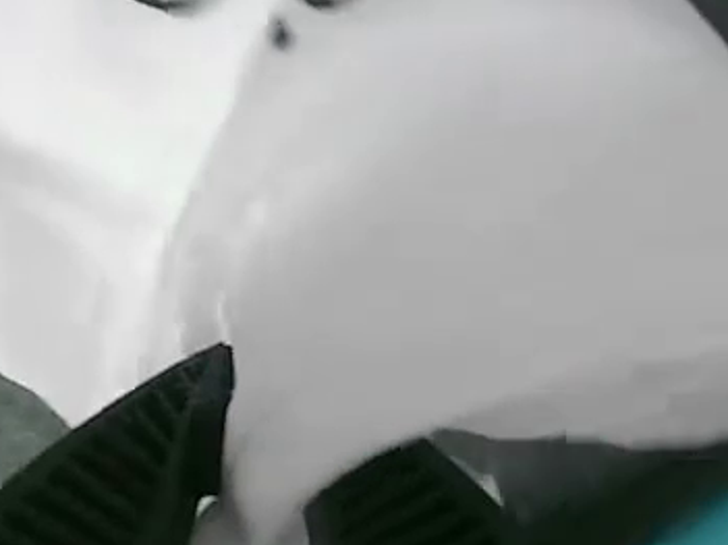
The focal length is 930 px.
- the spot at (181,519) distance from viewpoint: 10.4 cm
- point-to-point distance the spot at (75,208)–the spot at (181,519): 10.4 cm
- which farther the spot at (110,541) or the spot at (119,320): The spot at (119,320)
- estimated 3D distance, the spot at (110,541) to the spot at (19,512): 1.0 cm
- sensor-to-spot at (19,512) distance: 9.4 cm
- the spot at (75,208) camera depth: 19.1 cm
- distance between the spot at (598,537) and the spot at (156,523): 15.5 cm
